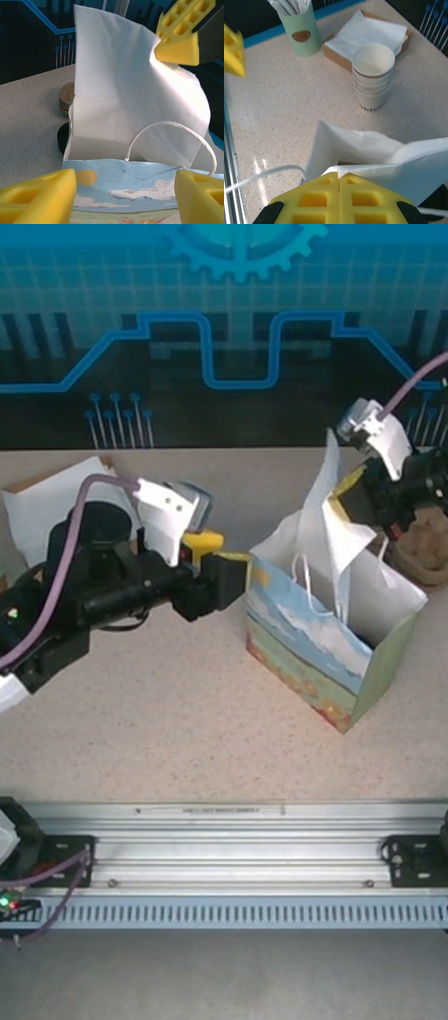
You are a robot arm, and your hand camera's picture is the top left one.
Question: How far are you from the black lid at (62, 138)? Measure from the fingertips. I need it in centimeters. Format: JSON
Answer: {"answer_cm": 39.3}

